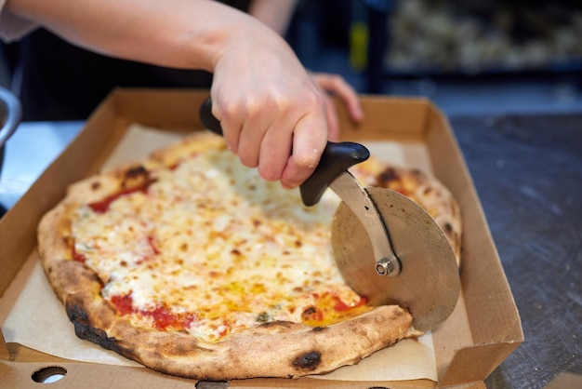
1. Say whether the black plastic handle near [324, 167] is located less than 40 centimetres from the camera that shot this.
no
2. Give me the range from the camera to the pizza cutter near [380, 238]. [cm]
about 61.0 centimetres
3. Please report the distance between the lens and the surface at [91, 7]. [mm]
about 674 millimetres
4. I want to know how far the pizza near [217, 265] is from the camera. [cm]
about 68.6 centimetres
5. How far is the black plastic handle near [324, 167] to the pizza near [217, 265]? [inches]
about 5.0 inches
